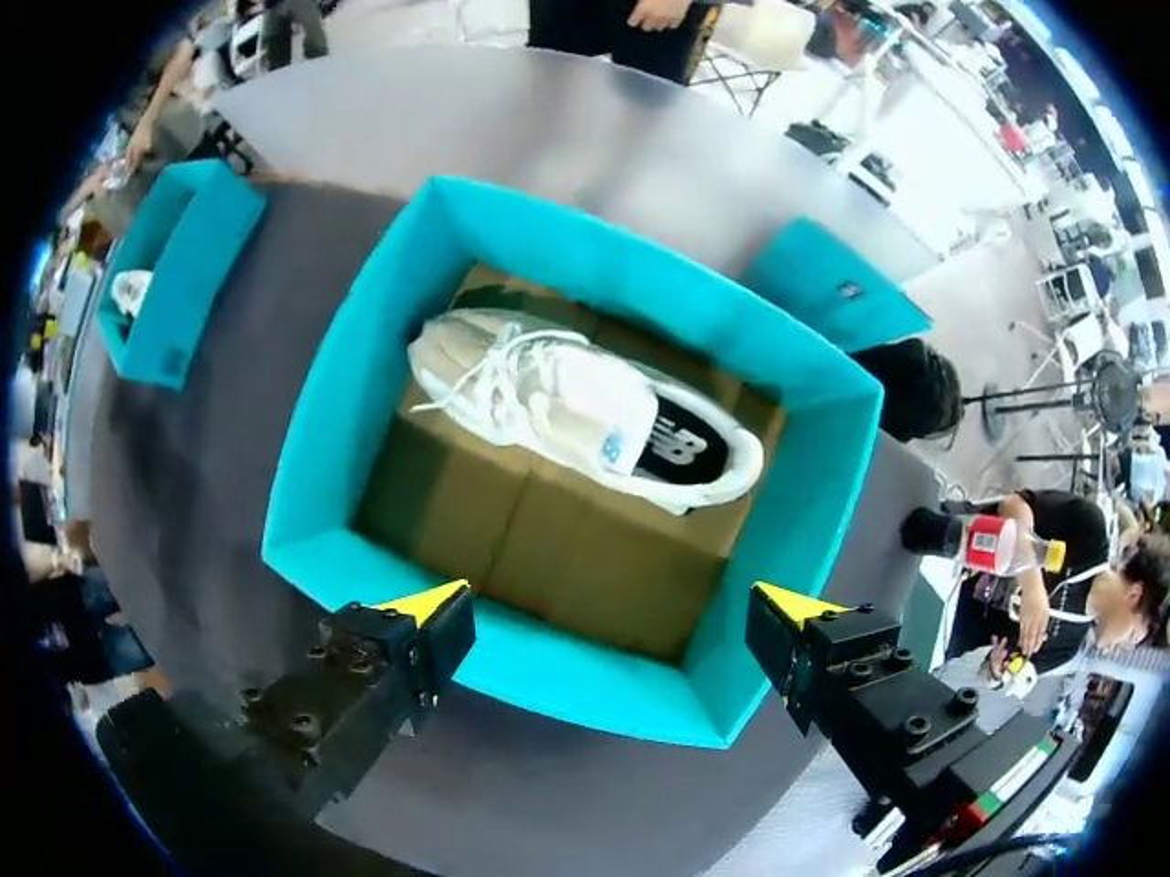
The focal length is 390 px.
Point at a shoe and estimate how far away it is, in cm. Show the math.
Position in the image: (518, 379)
Edge pixels: (563, 465), (607, 350)
Size in pixels = sqrt((607 - 563)^2 + (465 - 350)^2) = 123 px
Actual size: about 8.0 cm
Depth = focal length * actual size / size in pixels = 390 * 8.0 / 123 = 25.4 cm
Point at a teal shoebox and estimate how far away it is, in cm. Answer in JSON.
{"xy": [461, 223], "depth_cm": 26.1}
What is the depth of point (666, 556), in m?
0.348
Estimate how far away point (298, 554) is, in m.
0.211
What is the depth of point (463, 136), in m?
0.344
